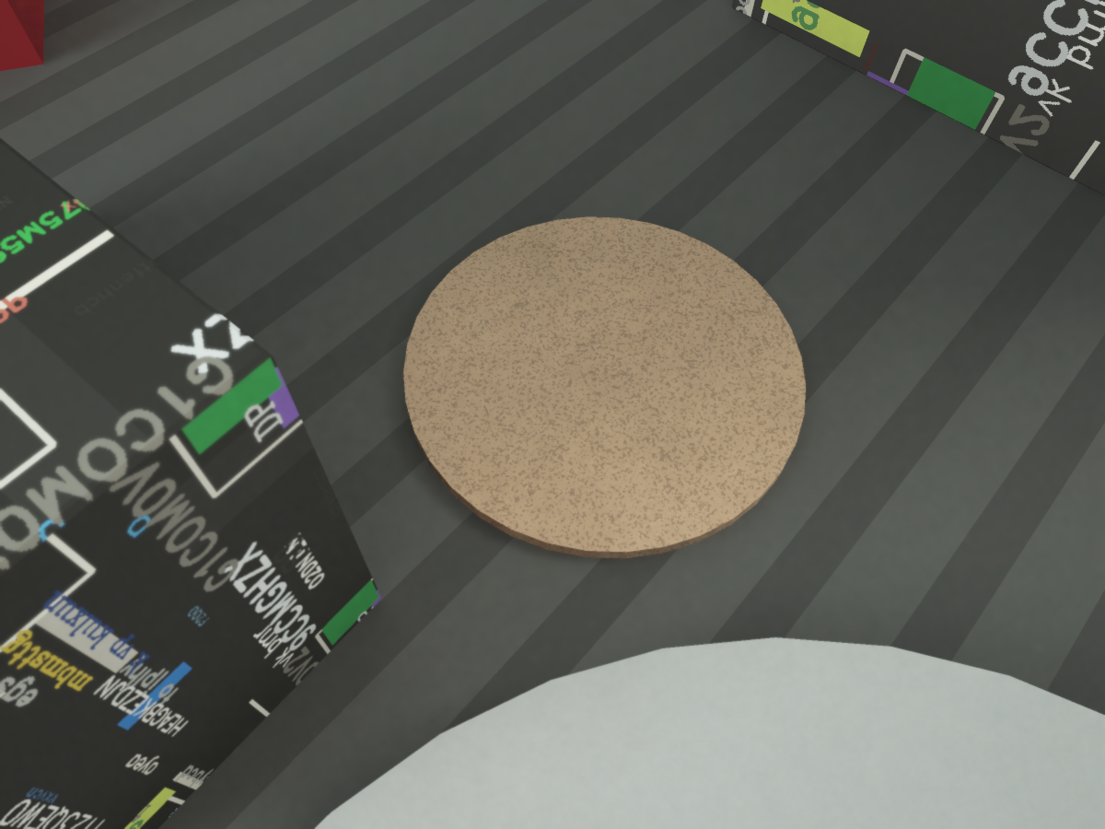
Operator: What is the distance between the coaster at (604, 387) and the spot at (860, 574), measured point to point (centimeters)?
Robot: Roughly 7.5cm.
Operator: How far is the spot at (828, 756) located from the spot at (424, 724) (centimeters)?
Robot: Approximately 8.1cm.
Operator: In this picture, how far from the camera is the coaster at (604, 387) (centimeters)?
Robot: Approximately 21.8cm.
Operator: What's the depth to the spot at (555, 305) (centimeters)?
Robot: Looks like 23.1cm.
